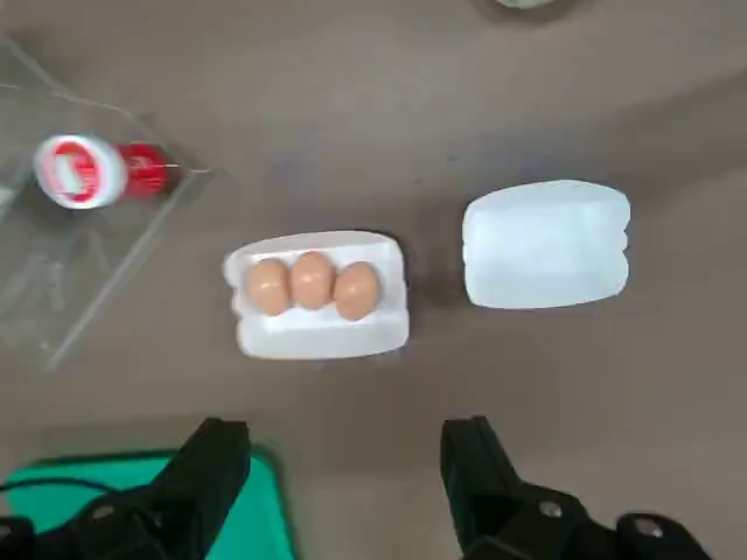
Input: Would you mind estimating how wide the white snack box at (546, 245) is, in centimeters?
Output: 15.5
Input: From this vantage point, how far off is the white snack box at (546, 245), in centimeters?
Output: 43.6
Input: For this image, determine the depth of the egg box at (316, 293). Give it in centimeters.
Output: 43.5
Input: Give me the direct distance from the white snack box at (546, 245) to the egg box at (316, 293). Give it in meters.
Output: 0.227
